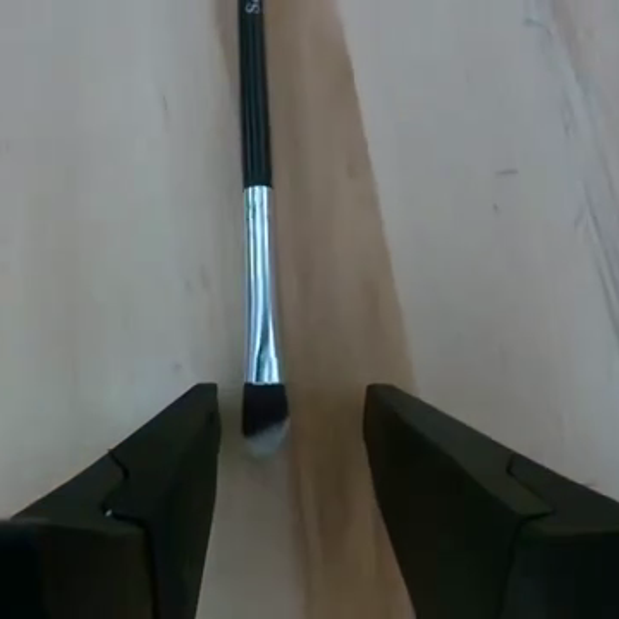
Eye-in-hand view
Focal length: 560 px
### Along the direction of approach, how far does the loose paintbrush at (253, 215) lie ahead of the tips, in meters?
0.016 m.

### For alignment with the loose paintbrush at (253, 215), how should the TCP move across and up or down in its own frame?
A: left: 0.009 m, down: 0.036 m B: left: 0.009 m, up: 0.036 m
B

